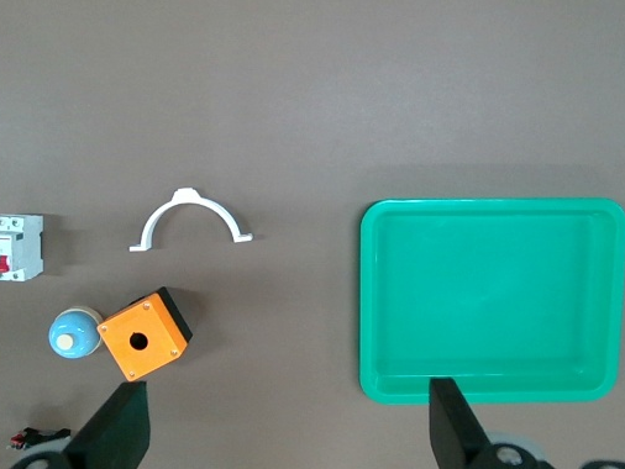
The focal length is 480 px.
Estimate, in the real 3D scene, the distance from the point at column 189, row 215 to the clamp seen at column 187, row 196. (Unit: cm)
Approx. 2.9cm
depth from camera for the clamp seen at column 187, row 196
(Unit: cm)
Approx. 58.6cm
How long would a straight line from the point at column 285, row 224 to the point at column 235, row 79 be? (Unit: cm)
Approx. 18.9cm
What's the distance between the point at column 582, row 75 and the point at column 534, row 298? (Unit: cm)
Approx. 28.8cm
